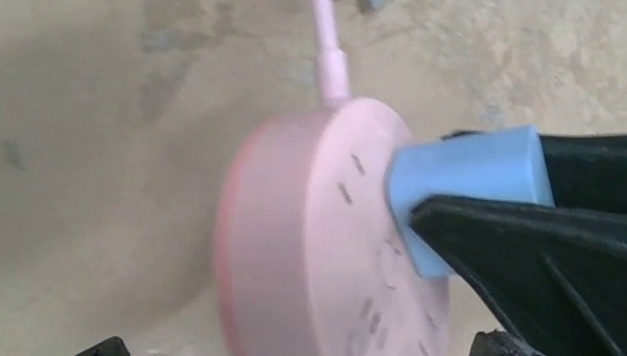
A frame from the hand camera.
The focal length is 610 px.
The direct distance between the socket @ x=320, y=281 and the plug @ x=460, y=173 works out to 5 cm.
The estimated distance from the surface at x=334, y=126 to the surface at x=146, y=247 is 12 cm.
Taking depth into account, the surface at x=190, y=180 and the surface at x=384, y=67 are 14 cm apart.
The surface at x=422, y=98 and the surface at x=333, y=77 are 16 cm apart.
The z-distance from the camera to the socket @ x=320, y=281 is 14 cm.
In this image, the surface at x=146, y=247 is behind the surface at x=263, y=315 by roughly 11 cm.
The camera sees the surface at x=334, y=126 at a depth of 16 cm.
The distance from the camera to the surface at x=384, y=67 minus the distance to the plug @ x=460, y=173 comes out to 18 cm.
